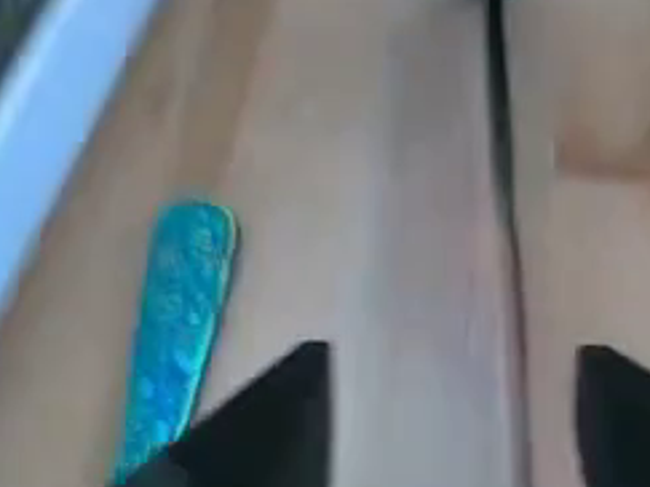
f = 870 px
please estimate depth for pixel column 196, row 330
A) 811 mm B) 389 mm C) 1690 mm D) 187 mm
D) 187 mm
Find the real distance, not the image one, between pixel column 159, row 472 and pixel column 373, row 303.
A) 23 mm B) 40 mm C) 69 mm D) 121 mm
D) 121 mm
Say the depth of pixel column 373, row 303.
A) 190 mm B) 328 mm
A) 190 mm
